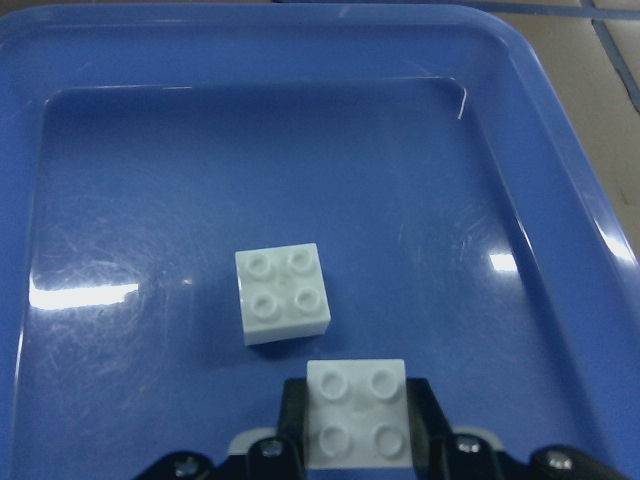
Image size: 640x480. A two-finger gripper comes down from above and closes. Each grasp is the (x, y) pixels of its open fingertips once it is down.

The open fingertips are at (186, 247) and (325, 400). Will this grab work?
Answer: No

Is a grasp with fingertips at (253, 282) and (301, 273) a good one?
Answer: No

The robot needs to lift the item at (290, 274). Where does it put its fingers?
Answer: [[210, 309], [345, 290]]

